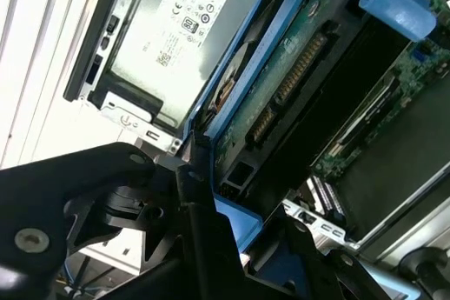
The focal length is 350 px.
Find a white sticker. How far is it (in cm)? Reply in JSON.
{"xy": [189, 6], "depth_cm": 26.5}
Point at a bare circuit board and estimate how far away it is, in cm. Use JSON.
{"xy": [421, 64], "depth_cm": 41.2}
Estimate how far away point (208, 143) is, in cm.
15.1
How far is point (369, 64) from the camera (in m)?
0.11
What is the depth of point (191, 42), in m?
0.28
